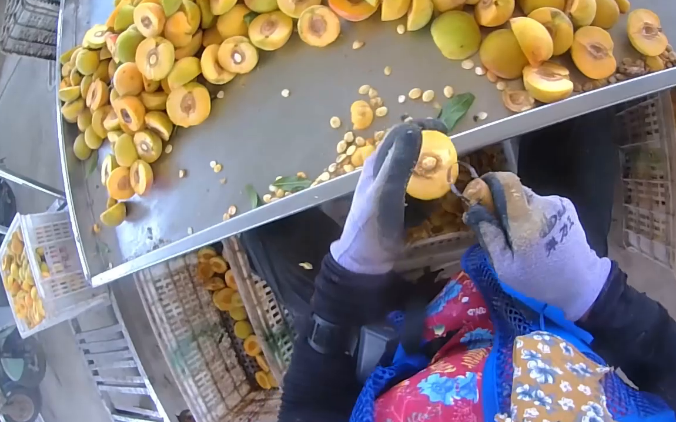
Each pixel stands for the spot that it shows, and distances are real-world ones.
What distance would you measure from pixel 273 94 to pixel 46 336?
2.648 metres

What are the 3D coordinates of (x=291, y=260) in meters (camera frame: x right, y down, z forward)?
(-0.071, 0.075, 0.539)

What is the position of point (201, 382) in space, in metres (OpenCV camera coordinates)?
(-0.391, 0.478, 0.877)

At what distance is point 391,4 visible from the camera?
0.388 m

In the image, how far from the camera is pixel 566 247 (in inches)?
9.62

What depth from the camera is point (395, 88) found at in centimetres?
43.9

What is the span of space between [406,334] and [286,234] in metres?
0.232

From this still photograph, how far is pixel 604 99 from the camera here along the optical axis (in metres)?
0.312

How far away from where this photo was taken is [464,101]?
40.5cm

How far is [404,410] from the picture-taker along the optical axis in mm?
255

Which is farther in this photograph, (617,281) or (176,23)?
(176,23)

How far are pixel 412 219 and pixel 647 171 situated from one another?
1.862 ft

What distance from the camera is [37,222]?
33.80 inches

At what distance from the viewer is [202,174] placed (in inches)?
21.67

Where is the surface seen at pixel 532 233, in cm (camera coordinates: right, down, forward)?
(14.6, 1.7, 24.3)

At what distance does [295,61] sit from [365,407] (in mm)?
444

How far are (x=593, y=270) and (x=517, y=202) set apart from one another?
99mm

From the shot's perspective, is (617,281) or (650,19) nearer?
(617,281)

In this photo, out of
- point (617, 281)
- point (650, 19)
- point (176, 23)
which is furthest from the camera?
point (176, 23)

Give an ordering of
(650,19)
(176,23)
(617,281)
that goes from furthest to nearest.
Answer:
(176,23) > (650,19) > (617,281)

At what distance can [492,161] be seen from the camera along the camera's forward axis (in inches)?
27.80

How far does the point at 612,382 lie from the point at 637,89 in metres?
0.329
